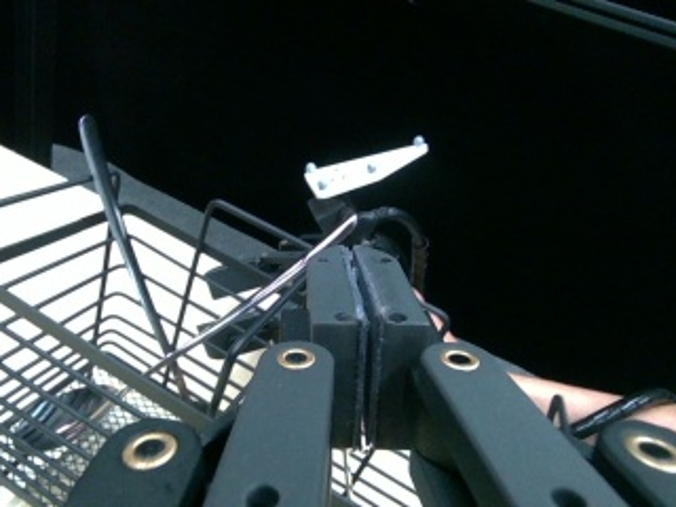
nearest to cam (pixel (123, 119)|pixel (662, 155)): pixel (662, 155)
nearest to cam (pixel (463, 81)|pixel (524, 341)): pixel (463, 81)
depth of pixel (573, 250): 1.094 m
pixel (457, 309) camera range: 1.242 m
pixel (305, 91) z distance from camera: 1.171 m
est. distance pixel (524, 341) to pixel (305, 91): 0.855 m
